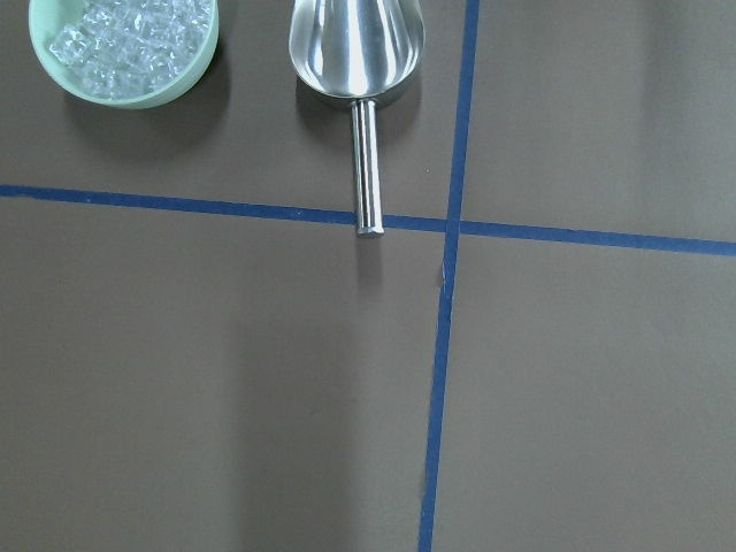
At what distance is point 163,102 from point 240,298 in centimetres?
15.6

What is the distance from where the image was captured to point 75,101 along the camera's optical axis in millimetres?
429

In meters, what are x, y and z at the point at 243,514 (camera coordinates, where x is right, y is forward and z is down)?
(-0.096, 0.405, 0.183)

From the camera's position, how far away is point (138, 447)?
0.412 metres

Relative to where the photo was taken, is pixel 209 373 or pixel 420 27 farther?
pixel 209 373

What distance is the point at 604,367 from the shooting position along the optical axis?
0.395m

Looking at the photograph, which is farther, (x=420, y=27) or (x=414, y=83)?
(x=414, y=83)

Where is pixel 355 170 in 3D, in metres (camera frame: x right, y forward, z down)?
(-0.009, 0.363, -0.071)

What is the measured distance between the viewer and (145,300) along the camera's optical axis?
0.418 m

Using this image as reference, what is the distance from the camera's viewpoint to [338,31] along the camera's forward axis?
1.285 feet

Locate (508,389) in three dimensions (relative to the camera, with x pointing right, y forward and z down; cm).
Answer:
(10.4, 39.8, 8.6)

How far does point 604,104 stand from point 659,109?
0.041m

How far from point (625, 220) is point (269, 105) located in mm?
287

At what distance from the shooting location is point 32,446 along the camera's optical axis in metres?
0.417

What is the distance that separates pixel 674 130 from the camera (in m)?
0.400

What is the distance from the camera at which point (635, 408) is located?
0.392 metres

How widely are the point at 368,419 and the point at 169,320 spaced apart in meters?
0.173

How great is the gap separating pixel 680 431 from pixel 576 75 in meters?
0.277

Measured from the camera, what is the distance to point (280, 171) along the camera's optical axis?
417 millimetres

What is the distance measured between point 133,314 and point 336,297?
0.160 metres
